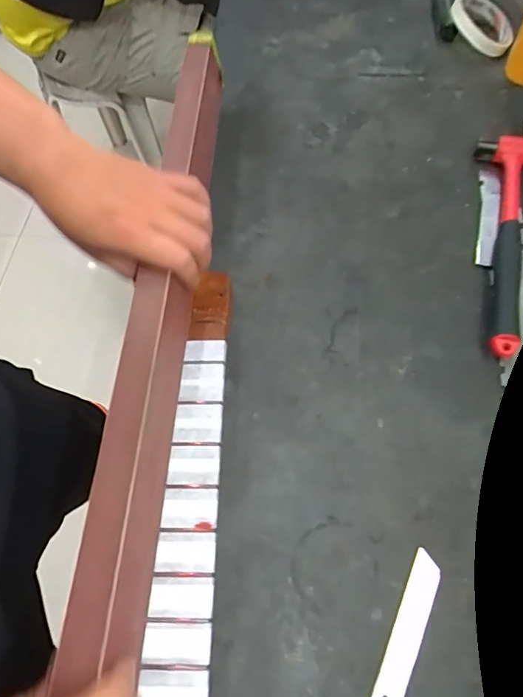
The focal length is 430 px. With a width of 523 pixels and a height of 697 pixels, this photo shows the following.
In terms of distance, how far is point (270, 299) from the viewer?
0.407 metres

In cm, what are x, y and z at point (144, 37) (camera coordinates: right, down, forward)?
(-24.6, -65.7, 95.6)

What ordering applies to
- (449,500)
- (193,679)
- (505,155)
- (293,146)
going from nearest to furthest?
(193,679) → (449,500) → (505,155) → (293,146)

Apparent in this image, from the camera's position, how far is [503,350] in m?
0.346

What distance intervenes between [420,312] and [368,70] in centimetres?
34.6

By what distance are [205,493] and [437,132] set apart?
0.457 m

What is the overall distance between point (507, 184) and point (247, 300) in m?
0.291

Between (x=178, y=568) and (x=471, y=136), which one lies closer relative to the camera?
(x=178, y=568)

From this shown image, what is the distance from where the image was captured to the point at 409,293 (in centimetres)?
39.6

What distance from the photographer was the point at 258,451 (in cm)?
33.7

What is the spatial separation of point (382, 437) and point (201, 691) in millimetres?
208

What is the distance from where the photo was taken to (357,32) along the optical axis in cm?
57.9

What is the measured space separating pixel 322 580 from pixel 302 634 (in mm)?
36

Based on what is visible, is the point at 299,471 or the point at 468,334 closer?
the point at 299,471

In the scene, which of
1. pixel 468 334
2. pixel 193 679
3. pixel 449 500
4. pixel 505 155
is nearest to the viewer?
pixel 193 679

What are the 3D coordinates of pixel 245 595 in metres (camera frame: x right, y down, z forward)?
(-0.011, 0.171, 0.290)

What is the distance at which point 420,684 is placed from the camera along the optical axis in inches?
10.28

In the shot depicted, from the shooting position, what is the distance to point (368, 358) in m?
0.368

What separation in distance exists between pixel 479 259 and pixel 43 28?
3.613 feet

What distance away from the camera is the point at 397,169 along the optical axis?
0.471 metres

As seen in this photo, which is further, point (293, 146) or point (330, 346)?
point (293, 146)

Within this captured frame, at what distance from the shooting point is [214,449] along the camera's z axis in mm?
314

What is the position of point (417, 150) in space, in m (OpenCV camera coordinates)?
(0.172, -0.216, 0.478)
